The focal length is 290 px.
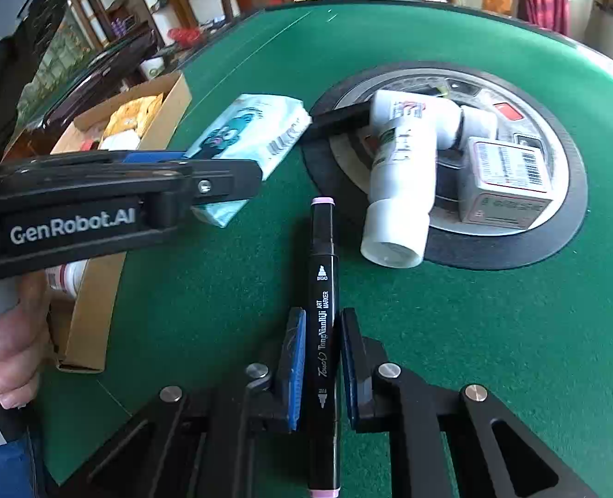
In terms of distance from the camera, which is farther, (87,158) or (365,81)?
(365,81)

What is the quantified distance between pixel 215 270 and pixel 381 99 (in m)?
0.14

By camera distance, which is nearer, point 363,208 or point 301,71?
point 363,208

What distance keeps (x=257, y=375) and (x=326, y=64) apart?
299mm

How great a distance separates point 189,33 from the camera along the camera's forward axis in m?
1.84

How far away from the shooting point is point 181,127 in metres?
0.26

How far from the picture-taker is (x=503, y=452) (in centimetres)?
4.3

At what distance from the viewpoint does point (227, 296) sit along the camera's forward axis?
0.497 feet

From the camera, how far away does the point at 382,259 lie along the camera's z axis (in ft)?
0.43

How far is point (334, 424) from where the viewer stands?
87 millimetres

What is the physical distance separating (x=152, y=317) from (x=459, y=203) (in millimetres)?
196

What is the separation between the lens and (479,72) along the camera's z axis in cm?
20.9

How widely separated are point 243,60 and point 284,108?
0.28 meters

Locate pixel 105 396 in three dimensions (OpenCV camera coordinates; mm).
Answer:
(-135, 98, 135)

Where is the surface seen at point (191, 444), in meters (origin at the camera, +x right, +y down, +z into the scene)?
(-0.031, 0.051, 0.057)

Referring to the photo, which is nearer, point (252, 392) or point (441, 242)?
point (252, 392)

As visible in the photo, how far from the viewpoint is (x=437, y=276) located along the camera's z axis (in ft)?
0.43

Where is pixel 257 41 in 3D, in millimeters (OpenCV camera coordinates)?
(-80, -319, 349)

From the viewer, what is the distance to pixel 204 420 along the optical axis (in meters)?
0.06

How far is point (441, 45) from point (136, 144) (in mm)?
353

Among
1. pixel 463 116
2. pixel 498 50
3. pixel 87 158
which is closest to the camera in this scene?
pixel 87 158

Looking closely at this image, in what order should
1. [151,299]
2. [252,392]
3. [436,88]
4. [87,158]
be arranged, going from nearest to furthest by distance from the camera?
[252,392]
[87,158]
[151,299]
[436,88]

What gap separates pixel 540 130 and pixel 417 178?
16.0cm
